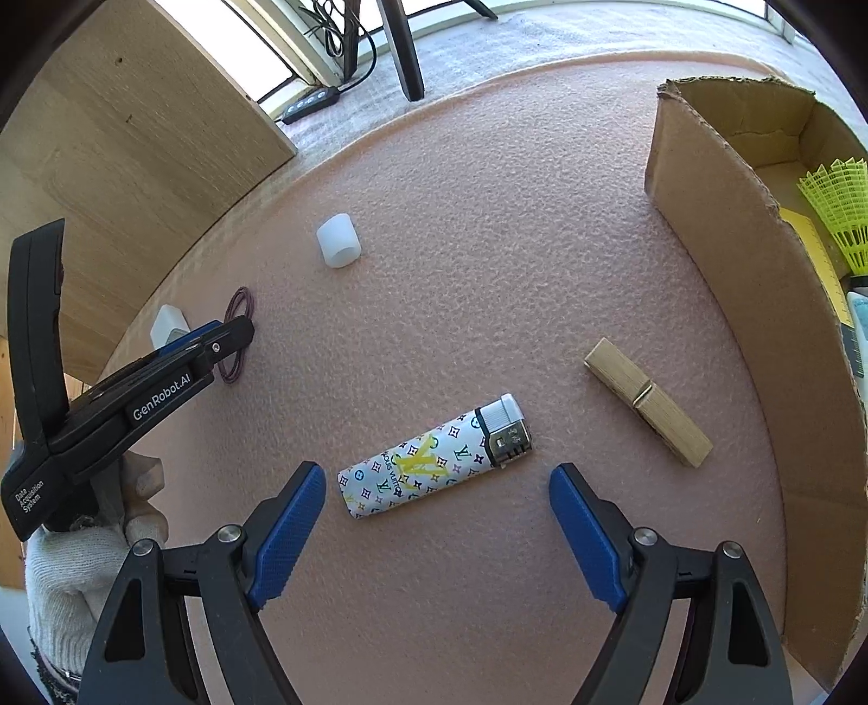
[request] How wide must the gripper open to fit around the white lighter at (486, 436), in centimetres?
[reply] Roughly 2.2 centimetres
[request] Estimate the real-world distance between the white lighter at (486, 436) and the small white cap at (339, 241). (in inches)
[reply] Roughly 4.9 inches
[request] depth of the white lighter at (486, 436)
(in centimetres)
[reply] Roughly 11.9 centimetres
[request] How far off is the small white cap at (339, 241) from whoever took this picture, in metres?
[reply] Roughly 0.162 metres
